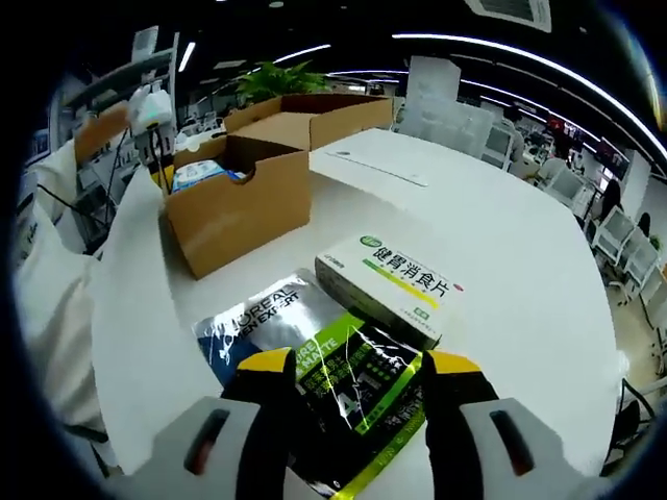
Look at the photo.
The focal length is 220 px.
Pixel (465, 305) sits 182 mm from the camera.
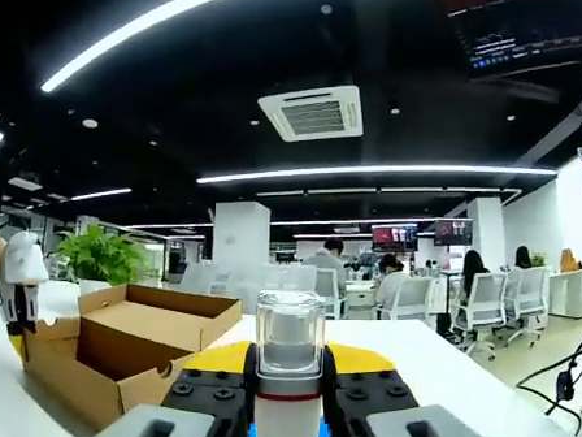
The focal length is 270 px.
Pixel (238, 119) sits 2997 mm from the camera.
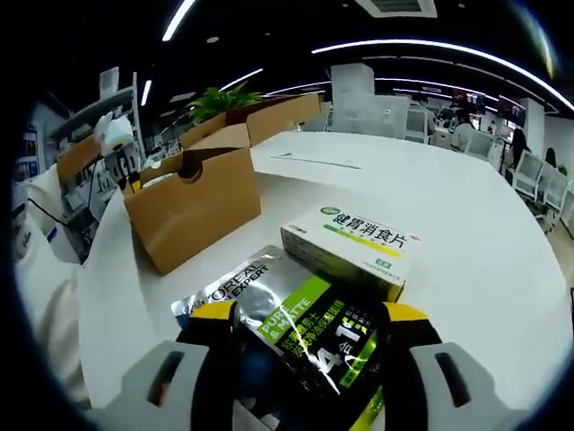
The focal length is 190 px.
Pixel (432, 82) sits 3170 mm from the camera.
